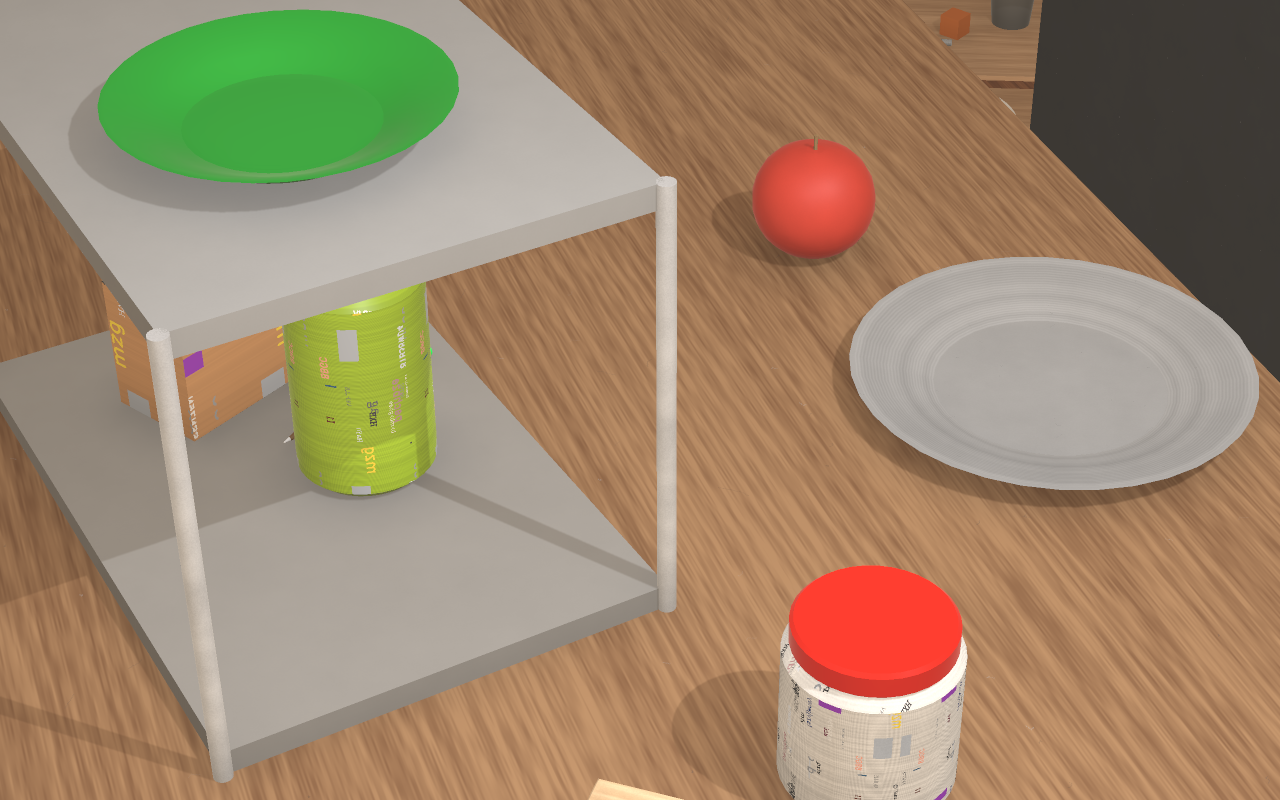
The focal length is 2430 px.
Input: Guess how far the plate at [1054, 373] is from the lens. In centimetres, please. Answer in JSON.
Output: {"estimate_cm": 147}
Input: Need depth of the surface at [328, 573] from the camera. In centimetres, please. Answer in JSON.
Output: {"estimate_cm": 131}
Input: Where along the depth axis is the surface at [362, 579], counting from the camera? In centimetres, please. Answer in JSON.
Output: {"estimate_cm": 131}
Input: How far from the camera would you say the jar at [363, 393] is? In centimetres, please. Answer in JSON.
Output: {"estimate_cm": 132}
